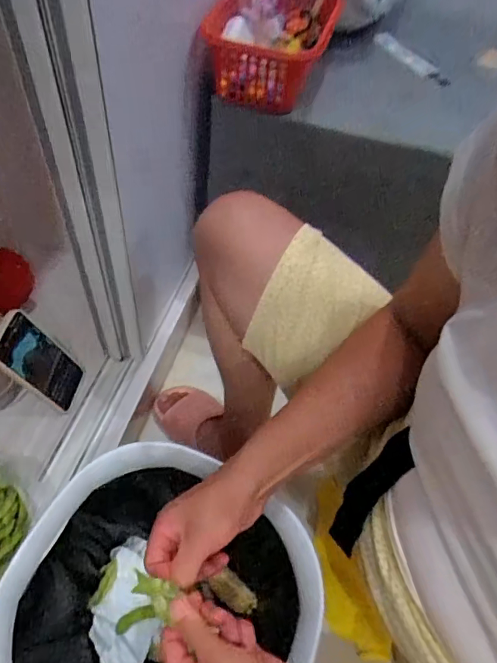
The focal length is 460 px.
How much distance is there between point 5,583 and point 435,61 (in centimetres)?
79.4

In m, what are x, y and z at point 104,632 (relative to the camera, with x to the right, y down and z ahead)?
(-0.166, 0.345, 0.534)

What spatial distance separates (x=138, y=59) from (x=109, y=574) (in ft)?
1.913

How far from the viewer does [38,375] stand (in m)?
0.610

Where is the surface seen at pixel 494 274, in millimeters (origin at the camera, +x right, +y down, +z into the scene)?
(138, -33, 267)

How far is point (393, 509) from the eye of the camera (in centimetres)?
37.3

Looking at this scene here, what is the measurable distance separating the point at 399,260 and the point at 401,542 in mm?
380

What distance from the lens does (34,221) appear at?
779 mm

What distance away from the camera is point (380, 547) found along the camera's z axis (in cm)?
38.8

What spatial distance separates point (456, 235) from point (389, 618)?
0.300 meters

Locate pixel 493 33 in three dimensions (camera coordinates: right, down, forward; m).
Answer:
(0.340, -0.415, 0.647)

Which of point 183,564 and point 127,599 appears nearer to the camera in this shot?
point 183,564

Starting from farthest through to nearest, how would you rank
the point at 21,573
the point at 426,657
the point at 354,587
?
the point at 354,587 → the point at 21,573 → the point at 426,657

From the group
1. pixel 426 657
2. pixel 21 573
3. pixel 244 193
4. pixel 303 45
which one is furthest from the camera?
pixel 303 45

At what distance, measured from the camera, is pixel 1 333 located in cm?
55.5

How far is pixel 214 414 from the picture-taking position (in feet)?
2.537

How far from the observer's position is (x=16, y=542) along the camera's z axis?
21.89 inches

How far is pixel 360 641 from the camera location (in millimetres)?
659

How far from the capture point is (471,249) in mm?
285

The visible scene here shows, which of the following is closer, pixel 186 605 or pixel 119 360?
pixel 186 605

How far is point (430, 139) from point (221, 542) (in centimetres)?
61.2

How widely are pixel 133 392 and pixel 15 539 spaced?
0.244 m

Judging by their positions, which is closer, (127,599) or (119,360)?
(127,599)
